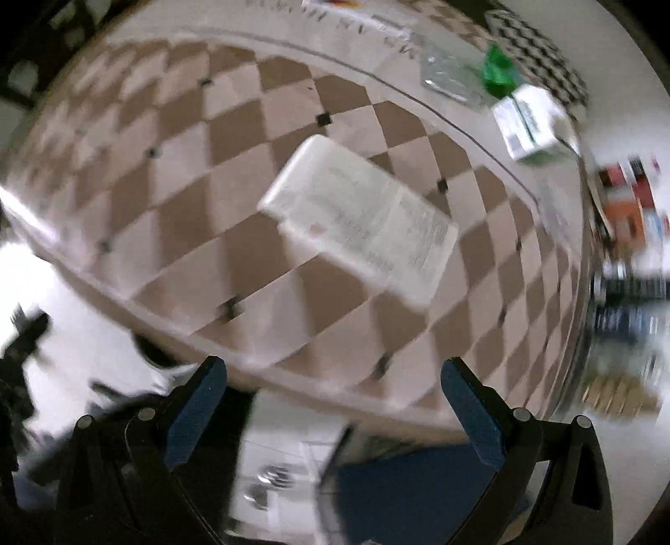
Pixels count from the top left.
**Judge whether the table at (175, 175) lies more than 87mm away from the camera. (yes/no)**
Yes

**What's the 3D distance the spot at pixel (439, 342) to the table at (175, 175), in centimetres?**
27.5cm

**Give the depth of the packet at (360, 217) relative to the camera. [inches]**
7.9in

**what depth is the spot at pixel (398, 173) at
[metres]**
0.212m

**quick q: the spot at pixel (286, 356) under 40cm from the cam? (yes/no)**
Yes

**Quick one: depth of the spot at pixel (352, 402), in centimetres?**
20.9cm

